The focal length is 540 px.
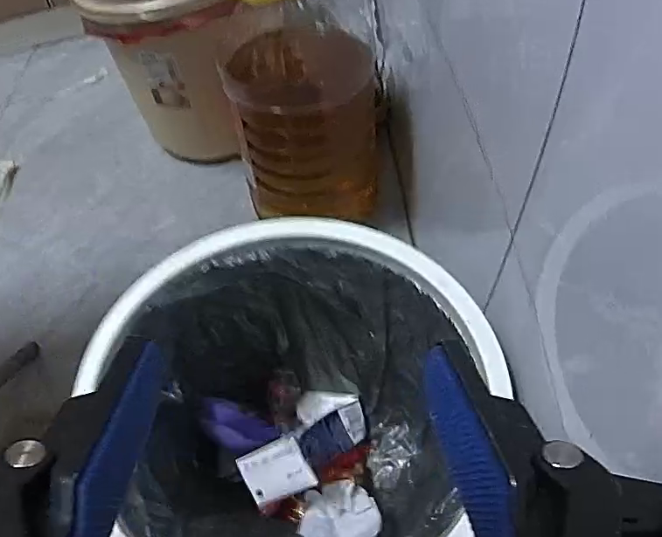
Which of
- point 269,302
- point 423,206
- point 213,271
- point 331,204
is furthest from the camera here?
point 331,204

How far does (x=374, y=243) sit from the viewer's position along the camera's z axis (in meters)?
0.33

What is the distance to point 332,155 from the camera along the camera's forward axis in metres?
0.53

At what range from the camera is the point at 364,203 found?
626 millimetres

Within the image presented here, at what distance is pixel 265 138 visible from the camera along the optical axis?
51.2cm

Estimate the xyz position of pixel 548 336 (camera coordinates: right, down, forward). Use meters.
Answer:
(0.107, 0.035, 0.249)

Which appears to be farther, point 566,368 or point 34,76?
point 34,76

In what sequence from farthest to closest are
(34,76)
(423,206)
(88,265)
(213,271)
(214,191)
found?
1. (34,76)
2. (214,191)
3. (88,265)
4. (423,206)
5. (213,271)

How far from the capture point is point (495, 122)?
290 millimetres

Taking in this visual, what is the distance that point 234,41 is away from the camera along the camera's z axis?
1.794 ft

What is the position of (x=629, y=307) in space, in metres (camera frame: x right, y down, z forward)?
(0.104, 0.016, 0.169)

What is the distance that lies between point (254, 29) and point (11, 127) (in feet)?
1.85

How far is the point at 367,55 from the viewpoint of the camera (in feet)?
1.65

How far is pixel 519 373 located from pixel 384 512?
181 mm

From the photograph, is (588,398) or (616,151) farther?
(588,398)

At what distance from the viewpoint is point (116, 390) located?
0.10 meters

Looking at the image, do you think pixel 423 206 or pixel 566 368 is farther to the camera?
pixel 423 206

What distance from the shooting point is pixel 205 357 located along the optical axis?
1.256ft

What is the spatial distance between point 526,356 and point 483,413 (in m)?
0.21

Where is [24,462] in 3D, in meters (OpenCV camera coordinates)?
(-0.049, 0.033, 0.074)

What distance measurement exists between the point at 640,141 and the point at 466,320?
0.17 meters

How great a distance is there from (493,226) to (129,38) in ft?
1.44

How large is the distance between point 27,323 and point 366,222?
0.46 metres
